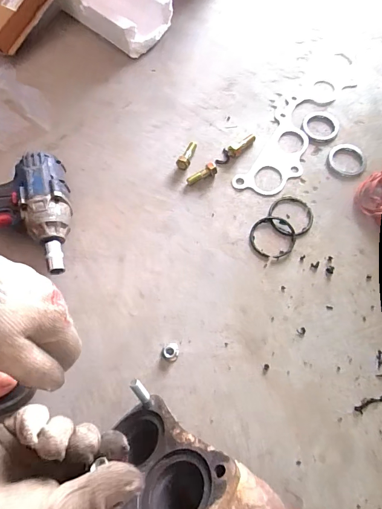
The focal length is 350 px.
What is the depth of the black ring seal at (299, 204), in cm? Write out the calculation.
Edges: (267, 214), (313, 214)
Real size ≈ 6.4 cm
Size in the image = 313 - 267 = 46 px
Distance = focal length * real size / size in the image = 350 * 6.4 / 46 = 48.7 cm
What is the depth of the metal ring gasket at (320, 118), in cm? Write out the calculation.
Edges: (301, 127), (339, 127)
Real size ≈ 6.1 cm
Size in the image = 339 - 301 = 38 px
Distance = focal length * real size / size in the image = 350 * 6.1 / 38 = 56.2 cm
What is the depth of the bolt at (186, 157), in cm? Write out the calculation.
Edges: (196, 143), (178, 169)
Real size ≈ 4.8 cm
Size in the image = sqrt((196 - 178)^2 + (169 - 143)^2) = 32 px
Distance = focal length * real size / size in the image = 350 * 4.8 / 32 = 52.5 cm
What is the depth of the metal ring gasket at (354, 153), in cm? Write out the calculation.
Edges: (326, 160), (365, 160)
Real size ≈ 5.9 cm
Size in the image = 365 - 326 = 39 px
Distance = focal length * real size / size in the image = 350 * 5.9 / 39 = 52.9 cm
